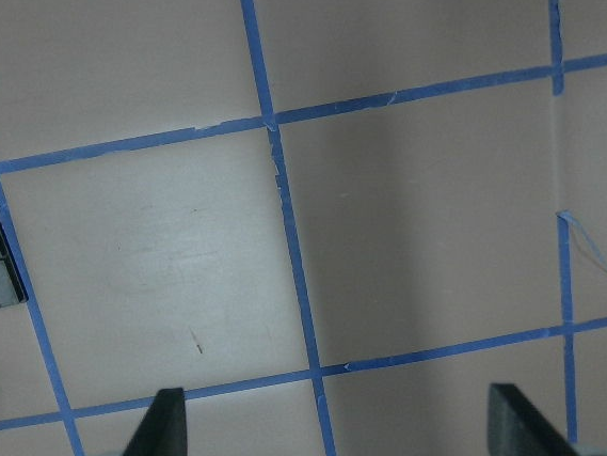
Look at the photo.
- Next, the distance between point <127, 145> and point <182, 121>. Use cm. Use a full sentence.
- distance from point <127, 145> to point <182, 121> is roughly 5.1 centimeters
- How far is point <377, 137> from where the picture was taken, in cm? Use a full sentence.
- The distance between the camera and point <377, 137> comes out to 42.0 centimeters.
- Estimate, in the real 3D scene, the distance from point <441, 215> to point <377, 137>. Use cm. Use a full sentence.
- The vector from point <441, 215> to point <377, 137> has a length of 9.1 centimeters.
